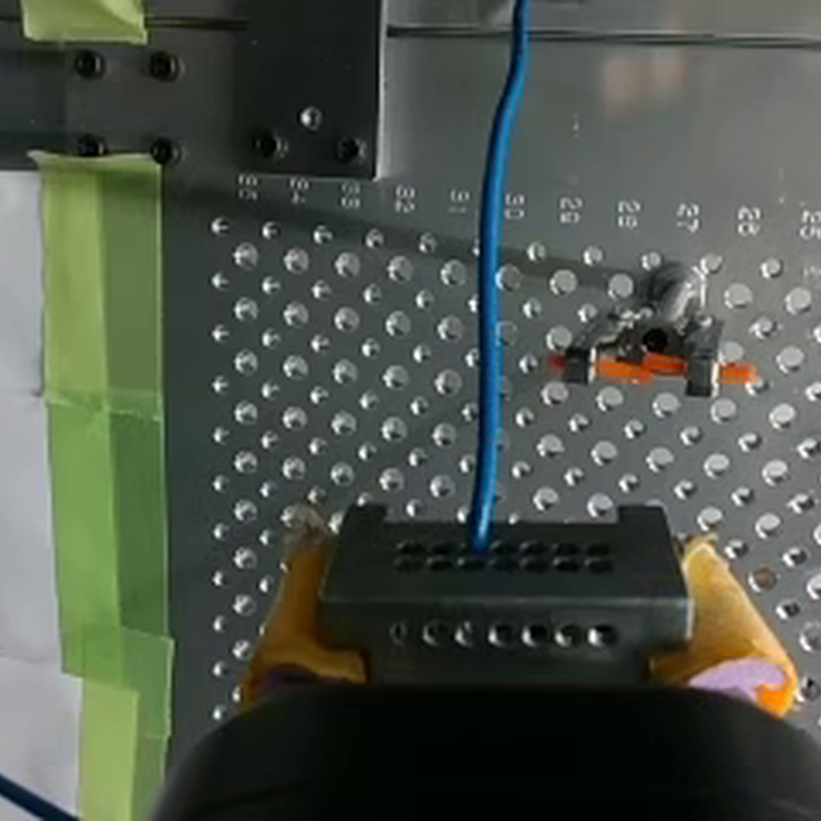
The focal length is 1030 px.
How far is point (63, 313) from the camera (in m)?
0.406
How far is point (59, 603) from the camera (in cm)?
43.8
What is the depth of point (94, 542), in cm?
42.7
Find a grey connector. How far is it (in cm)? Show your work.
Pixel: (504, 576)
Edges: (323, 593), (685, 593)
Size in the image = 685 − 323 = 362 px
Physical size ≈ 4.4 cm
Distance = focal length × physical size ÷ size in the image = 1030 × 4.4 ÷ 362 = 12.5 cm
